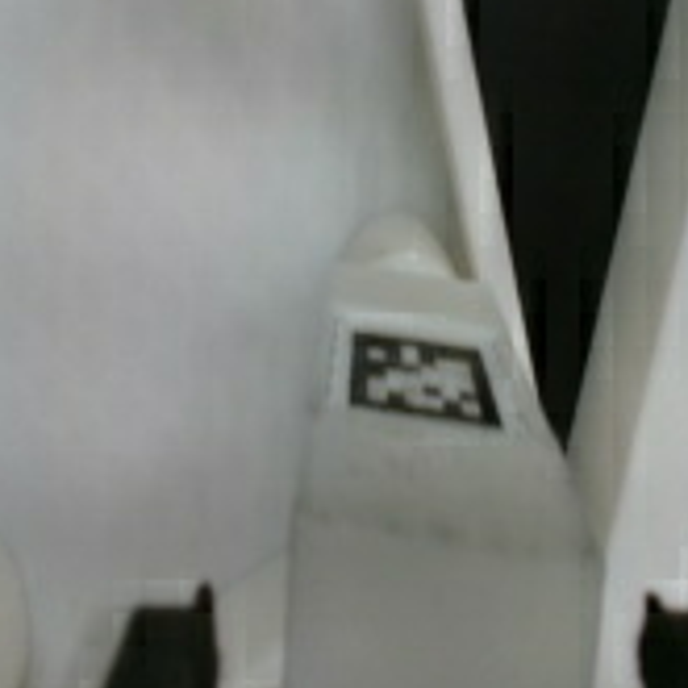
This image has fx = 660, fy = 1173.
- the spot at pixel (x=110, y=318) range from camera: 15.9 centimetres.
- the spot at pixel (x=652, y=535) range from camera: 13.6 centimetres.
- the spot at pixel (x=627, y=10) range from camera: 14.5 centimetres.
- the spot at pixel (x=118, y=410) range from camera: 16.2 centimetres.
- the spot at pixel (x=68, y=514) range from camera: 16.7 centimetres.
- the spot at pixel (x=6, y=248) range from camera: 15.7 centimetres.
